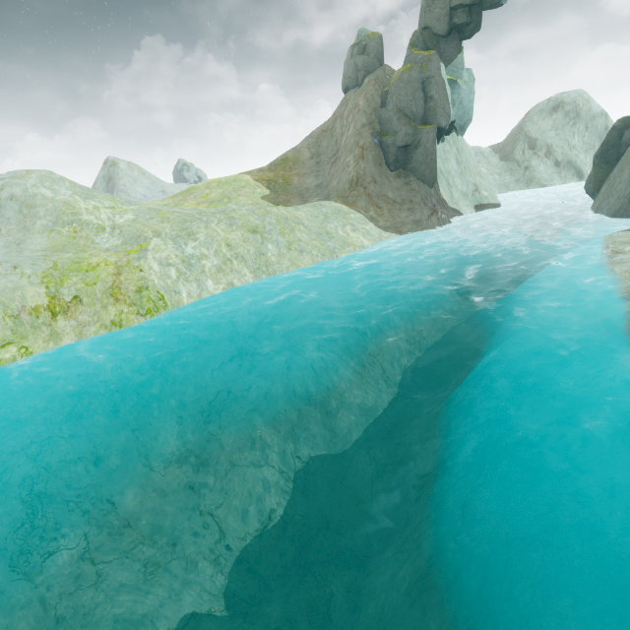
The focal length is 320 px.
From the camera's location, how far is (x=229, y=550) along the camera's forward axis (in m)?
11.1

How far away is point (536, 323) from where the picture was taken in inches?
465

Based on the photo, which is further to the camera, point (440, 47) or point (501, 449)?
point (440, 47)

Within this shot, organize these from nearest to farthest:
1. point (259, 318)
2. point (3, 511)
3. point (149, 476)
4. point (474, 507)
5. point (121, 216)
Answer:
point (474, 507), point (3, 511), point (149, 476), point (259, 318), point (121, 216)

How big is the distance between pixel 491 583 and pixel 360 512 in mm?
7100

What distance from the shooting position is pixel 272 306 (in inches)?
712

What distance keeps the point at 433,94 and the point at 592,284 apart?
24408mm

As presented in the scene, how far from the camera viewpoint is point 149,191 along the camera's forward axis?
2360 inches

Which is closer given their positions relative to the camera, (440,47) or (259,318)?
(259,318)

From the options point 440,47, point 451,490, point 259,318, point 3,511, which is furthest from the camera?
point 440,47

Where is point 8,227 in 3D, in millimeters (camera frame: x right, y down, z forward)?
(-16837, -4784, 17297)

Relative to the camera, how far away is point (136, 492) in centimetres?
1111

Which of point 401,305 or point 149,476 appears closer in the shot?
point 149,476

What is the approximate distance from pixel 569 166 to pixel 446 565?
59678 millimetres

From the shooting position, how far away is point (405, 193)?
29.2 m

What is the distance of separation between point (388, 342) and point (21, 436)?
1690cm

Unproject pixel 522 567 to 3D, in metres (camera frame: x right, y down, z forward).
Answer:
(4.00, 4.87, 6.07)

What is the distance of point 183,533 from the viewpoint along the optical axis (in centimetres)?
1072

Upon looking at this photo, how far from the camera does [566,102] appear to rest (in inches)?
1971

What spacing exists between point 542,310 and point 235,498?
14.0 m

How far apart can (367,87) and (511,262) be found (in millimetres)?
22117

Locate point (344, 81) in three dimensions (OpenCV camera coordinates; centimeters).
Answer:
(335, -2697, 3634)

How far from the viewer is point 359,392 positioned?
15.7 meters
